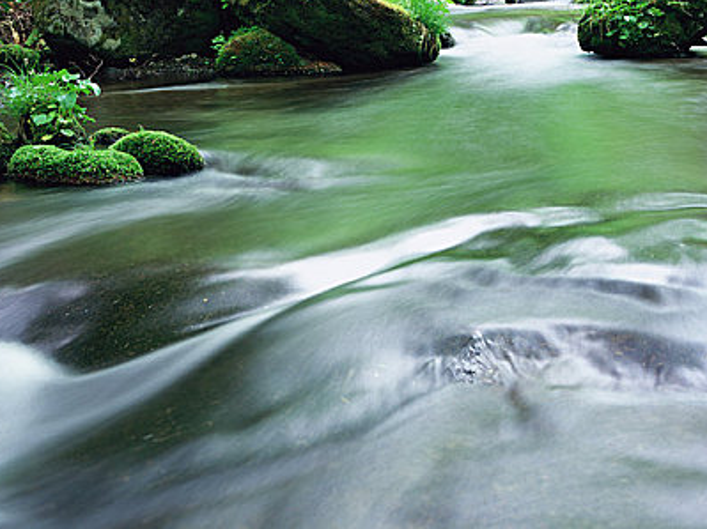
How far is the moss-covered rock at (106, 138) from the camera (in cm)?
525.4
